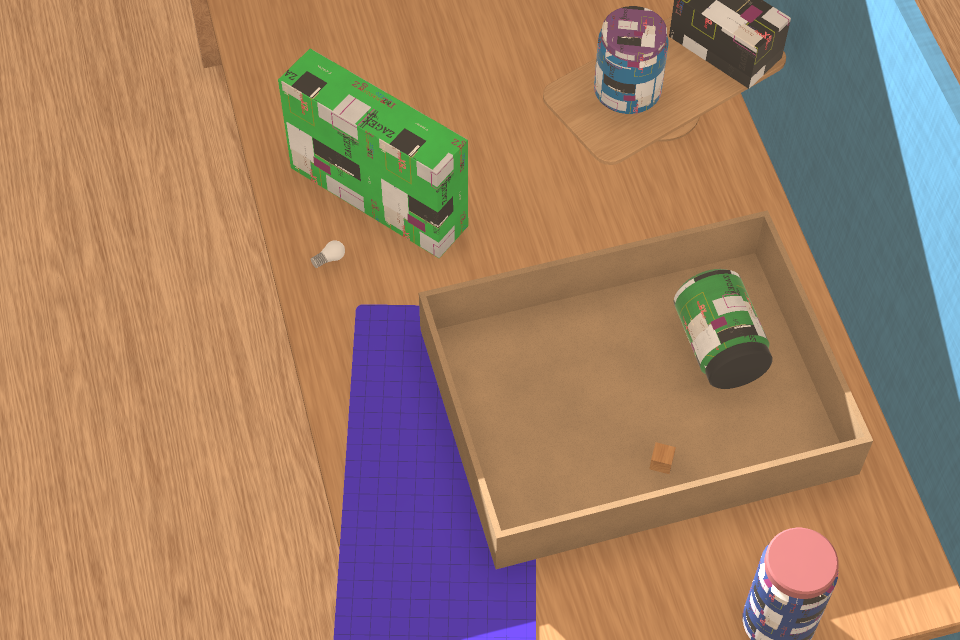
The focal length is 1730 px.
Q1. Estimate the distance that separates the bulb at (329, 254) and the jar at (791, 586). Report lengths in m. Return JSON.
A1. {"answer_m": 0.66}

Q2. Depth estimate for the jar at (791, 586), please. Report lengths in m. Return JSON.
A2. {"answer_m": 1.60}

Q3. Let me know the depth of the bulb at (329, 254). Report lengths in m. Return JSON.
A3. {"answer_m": 1.96}

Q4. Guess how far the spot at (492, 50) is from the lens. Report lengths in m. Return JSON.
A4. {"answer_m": 2.14}

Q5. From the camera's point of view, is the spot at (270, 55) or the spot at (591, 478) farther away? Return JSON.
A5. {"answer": "spot at (270, 55)"}

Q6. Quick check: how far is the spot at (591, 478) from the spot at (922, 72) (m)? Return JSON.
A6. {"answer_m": 0.53}

